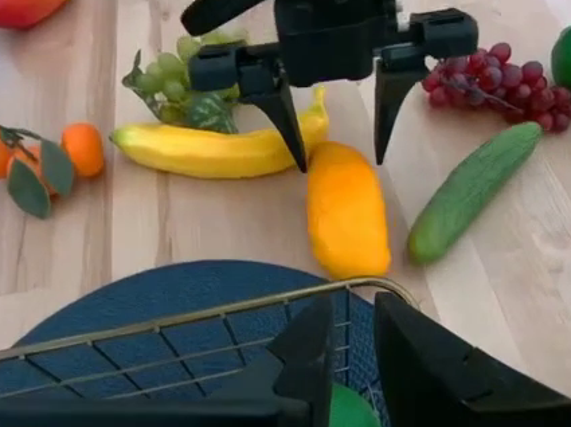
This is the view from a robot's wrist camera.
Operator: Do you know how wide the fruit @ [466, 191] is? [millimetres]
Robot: 35 mm.
